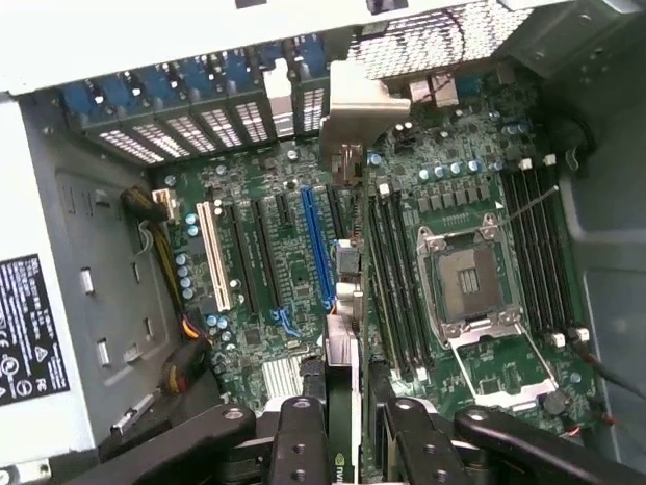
Q: distance between the gpu near (342, 396) and the open processor socket near (467, 278)? Report lengths in millimeters. Tell me briefly. Best guess: 235 mm.
From this vantage point, how far off is pixel (37, 333)? Report lengths in millimeters. Tell me briefly. Close to 184 mm.
Distance between pixel (105, 321) and pixel (641, 266) please
Report lengths in millimeters. Tell me briefly. Somewhere around 340 mm.
